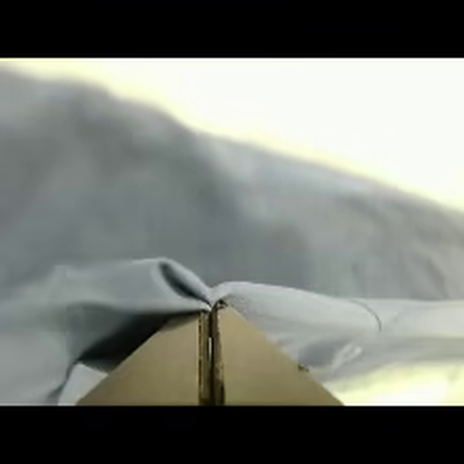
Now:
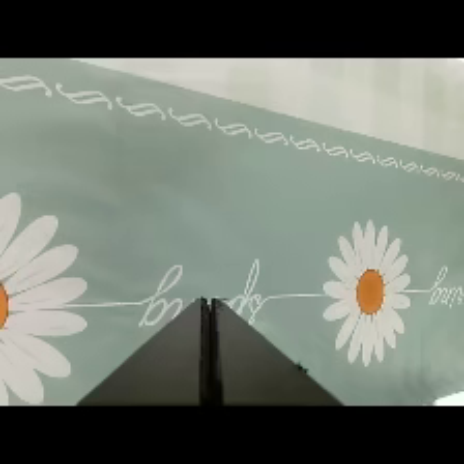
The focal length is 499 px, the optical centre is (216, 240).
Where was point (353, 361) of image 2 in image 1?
out of view
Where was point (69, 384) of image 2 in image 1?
out of view
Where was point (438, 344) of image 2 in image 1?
out of view
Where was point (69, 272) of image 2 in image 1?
out of view
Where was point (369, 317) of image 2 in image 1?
out of view
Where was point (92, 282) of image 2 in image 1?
out of view
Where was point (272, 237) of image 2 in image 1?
out of view
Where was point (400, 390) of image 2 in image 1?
out of view
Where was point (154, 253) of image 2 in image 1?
out of view
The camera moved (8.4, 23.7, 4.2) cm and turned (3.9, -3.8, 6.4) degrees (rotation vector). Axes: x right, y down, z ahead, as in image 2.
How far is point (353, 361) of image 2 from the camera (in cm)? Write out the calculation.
Match in image 1: out of view, so can't triangulate
Depth by eye ≈ 41.0 cm
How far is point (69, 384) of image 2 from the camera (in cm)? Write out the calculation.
Match in image 1: out of view, so can't triangulate
Depth by eye ≈ 26.8 cm
